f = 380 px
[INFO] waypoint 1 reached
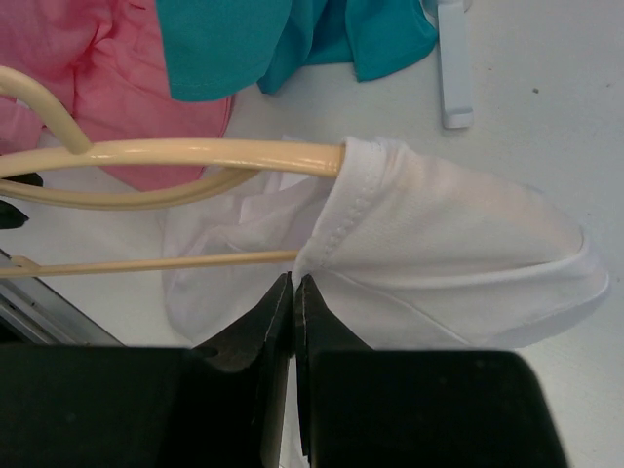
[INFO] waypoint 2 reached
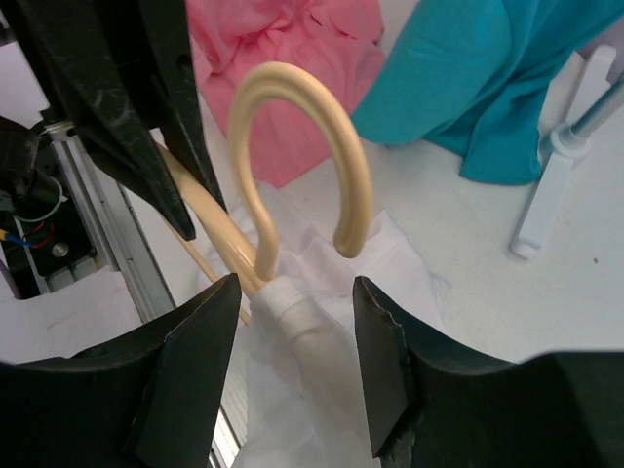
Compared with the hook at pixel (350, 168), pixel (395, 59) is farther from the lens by 16.4 cm.
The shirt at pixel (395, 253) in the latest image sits 43.8 cm from the camera.
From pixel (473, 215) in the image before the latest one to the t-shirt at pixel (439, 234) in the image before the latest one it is 1.4 cm.
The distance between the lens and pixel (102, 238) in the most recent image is 49.5 cm.
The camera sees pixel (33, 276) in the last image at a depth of 46.8 cm.
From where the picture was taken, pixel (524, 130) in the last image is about 49.5 cm away.
